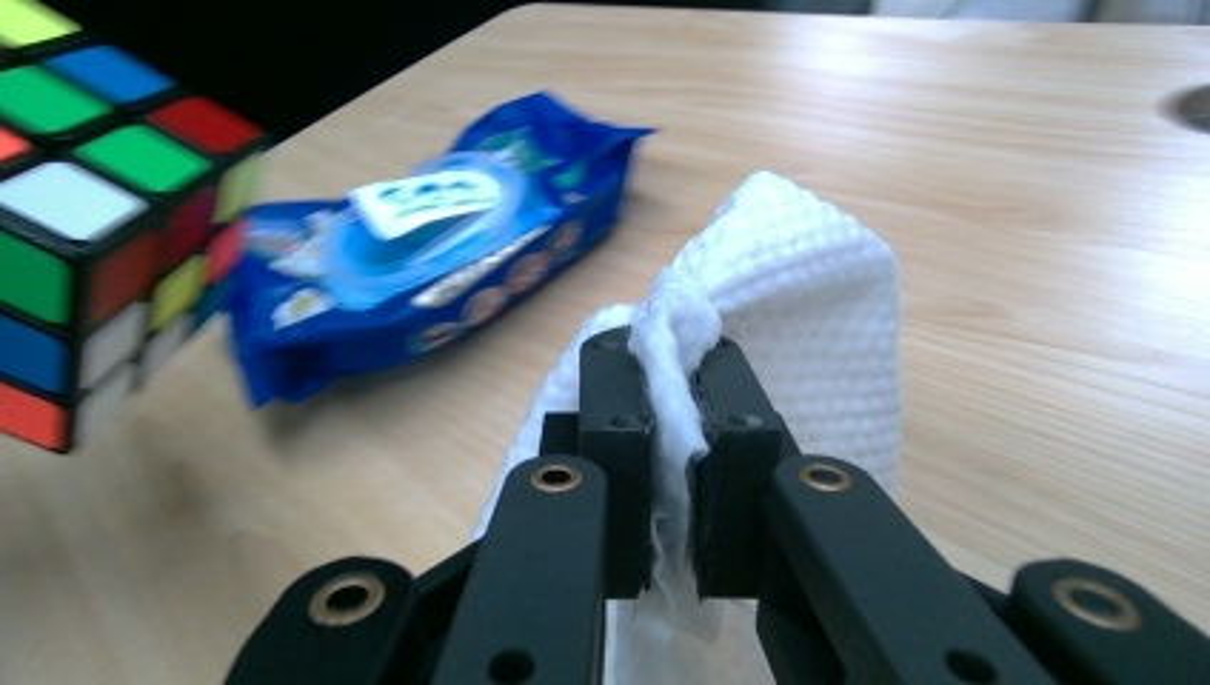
Operator: Which of the cube located at 141,135 and the blue pack is the camera farther from?
Robot: blue pack
